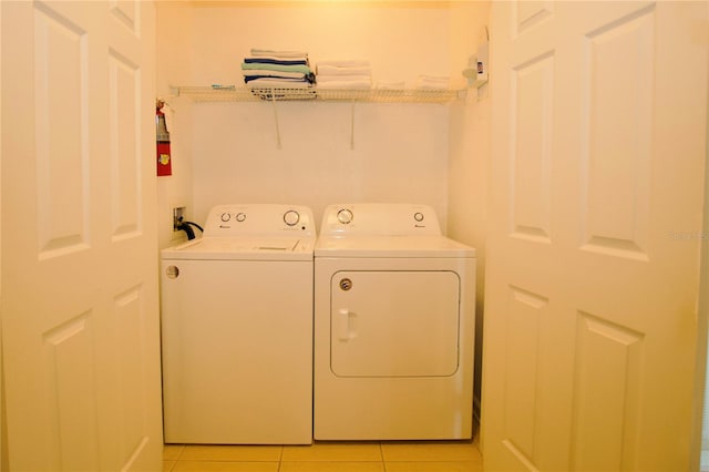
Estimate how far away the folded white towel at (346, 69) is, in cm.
196.8
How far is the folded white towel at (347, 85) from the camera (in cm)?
196.8
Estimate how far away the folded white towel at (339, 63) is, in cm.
196.5
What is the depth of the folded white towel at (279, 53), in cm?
193.5
